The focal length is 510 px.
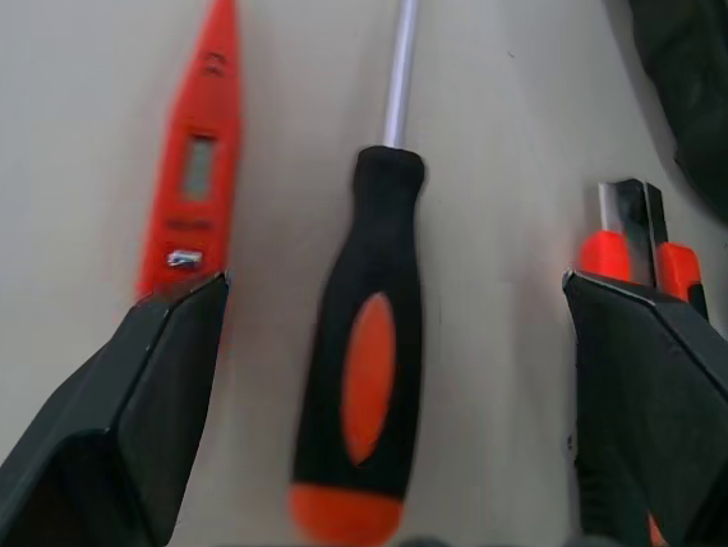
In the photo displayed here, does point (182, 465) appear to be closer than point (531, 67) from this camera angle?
Yes

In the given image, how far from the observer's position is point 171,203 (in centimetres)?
11.0

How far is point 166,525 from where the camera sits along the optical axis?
0.070 m

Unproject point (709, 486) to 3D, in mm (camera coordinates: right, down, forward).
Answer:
(43, 27, 63)

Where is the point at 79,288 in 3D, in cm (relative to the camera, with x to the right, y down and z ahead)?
(-6.6, 0.3, 11.5)

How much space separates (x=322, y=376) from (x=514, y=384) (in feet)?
0.169

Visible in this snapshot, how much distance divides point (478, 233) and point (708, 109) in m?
0.072

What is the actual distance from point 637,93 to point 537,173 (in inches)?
2.08

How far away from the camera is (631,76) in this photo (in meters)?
0.170

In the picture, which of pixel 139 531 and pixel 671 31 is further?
pixel 671 31

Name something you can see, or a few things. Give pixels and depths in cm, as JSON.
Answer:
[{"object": "small all-orange screwdriver", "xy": [193, 173], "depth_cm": 11.3}, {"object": "orange-and-black screwdriver", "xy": [364, 353], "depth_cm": 10.3}]

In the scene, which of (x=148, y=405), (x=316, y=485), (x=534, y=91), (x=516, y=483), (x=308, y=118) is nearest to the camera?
(x=148, y=405)

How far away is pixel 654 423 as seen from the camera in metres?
0.074

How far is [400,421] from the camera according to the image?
102mm

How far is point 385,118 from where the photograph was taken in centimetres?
14.4

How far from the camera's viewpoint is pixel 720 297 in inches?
5.59

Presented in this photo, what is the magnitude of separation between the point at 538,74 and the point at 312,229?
3.81 inches

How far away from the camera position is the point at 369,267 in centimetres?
11.0
